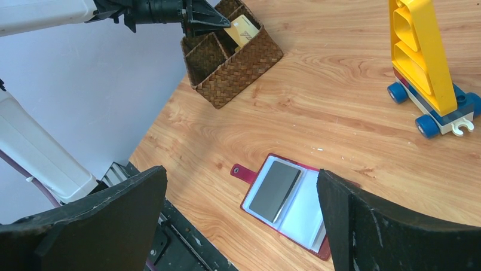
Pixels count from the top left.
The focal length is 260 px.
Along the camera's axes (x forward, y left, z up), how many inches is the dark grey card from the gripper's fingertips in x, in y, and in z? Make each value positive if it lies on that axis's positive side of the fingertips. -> (9.3, -1.9, -1.7)
